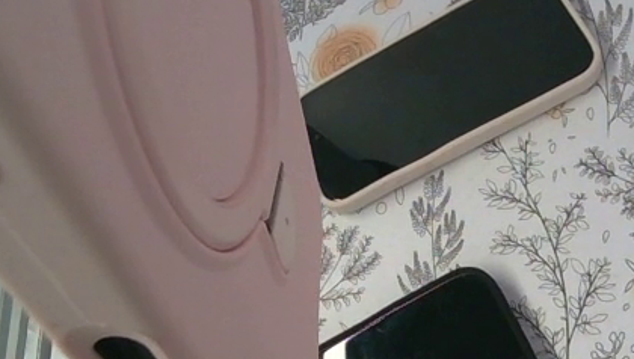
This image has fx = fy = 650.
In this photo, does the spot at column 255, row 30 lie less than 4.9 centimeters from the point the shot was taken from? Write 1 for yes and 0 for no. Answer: 0
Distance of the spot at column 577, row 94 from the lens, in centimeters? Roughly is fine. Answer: 29 centimeters
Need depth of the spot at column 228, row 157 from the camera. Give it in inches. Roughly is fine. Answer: 3 inches
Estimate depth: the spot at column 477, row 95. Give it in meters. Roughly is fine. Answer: 0.31 meters
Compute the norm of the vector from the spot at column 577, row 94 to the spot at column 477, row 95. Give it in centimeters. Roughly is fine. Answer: 5 centimeters
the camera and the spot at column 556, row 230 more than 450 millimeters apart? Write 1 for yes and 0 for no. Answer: 0
